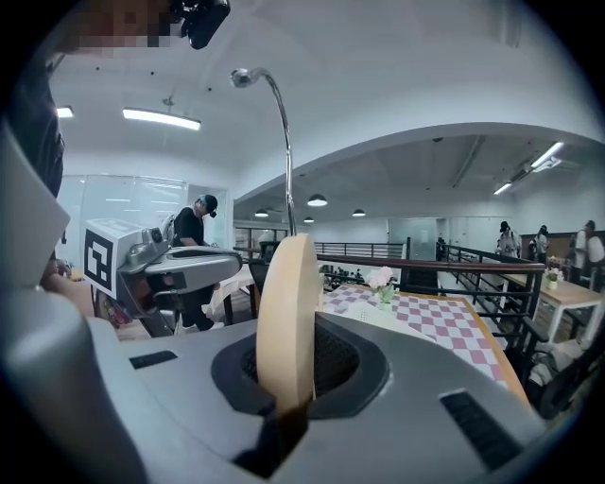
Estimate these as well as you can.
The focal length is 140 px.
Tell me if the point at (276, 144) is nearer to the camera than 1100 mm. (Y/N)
N
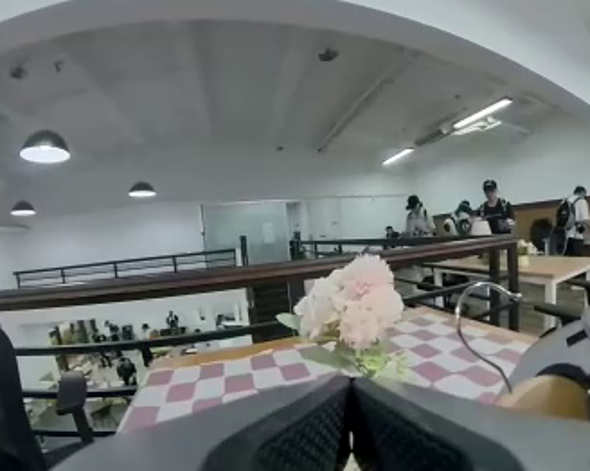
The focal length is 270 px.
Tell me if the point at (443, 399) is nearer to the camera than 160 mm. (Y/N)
Y
